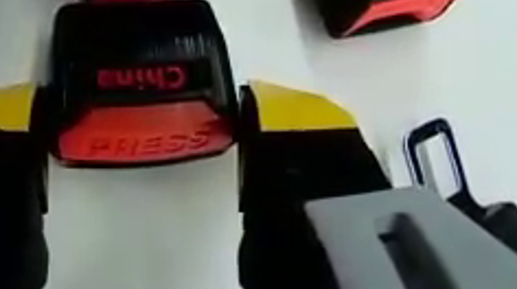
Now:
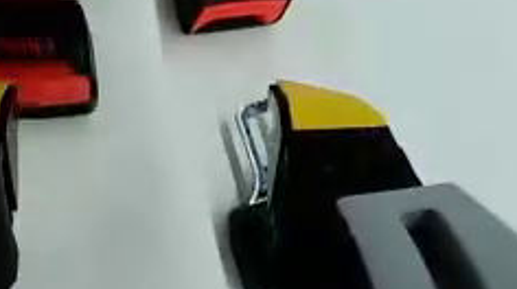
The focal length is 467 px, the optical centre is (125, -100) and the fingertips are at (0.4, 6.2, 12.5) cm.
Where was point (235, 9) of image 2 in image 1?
[403, 5]
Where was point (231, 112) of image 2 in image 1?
[393, 137]
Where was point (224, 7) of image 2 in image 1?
[392, 3]
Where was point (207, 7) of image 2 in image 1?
[373, 3]
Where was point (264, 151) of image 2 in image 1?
[443, 179]
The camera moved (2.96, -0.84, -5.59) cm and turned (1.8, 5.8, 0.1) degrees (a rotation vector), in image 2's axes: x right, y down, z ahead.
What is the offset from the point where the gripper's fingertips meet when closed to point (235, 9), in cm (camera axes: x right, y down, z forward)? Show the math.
Same point in image 1: (403, 5)
Lens distortion: too large to triangulate
Depth ≈ 19.6 cm
Right of the camera ≈ 4.8 cm
Down from the camera ≈ 4.8 cm
From the fingertips = (right, down, depth) − fingertips = (4.8, 4.8, 19.6) − (0.4, 6.2, 12.5) = (4.4, -1.4, 7.1) cm
Between the fingers? no
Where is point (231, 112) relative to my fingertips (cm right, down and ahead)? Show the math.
Same point in image 1: (393, 137)
Lens distortion: too large to triangulate
Depth ≈ 18.7 cm
Right of the camera ≈ 4.6 cm
Down from the camera ≈ 9.4 cm
From the fingertips = (right, down, depth) − fingertips = (4.6, 9.4, 18.7) − (0.4, 6.2, 12.5) = (4.2, 3.2, 6.2) cm
Between the fingers? no
